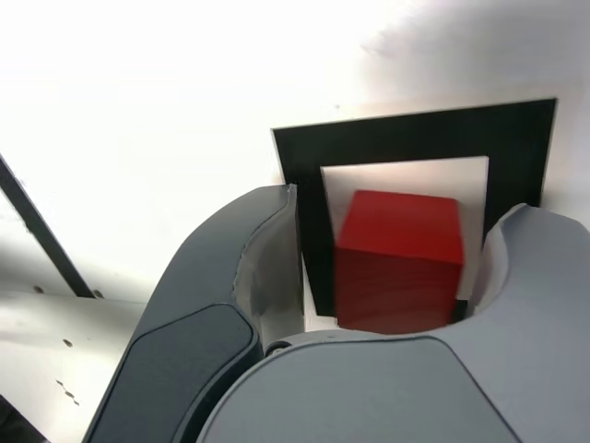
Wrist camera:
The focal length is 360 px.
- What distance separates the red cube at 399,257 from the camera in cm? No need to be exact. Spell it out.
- twelve centimetres
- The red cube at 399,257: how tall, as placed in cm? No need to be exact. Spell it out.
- four centimetres
